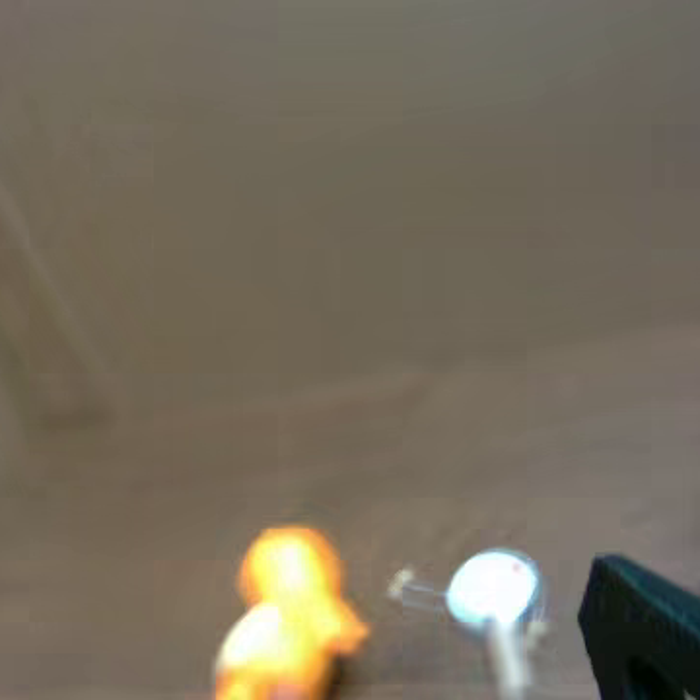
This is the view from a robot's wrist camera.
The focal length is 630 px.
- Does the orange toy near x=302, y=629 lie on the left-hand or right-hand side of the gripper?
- right
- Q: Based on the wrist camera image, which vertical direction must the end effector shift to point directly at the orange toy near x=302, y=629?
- down
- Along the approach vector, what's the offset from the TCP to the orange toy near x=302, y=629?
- 176 mm
